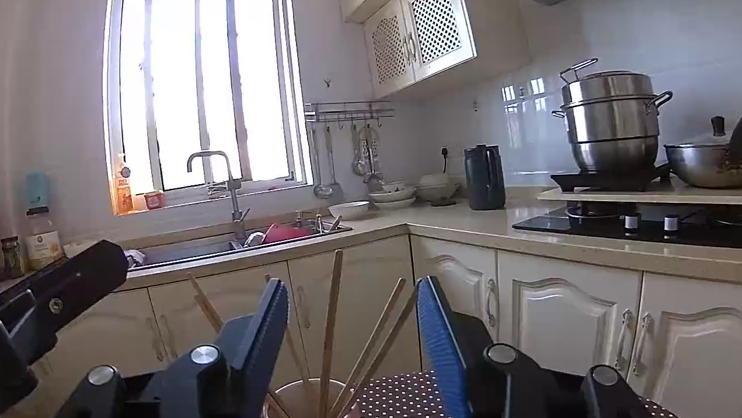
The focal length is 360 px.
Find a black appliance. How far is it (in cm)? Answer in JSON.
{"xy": [483, 159], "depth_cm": 118.5}
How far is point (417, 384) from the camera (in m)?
0.428
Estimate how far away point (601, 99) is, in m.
0.697
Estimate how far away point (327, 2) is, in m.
1.666
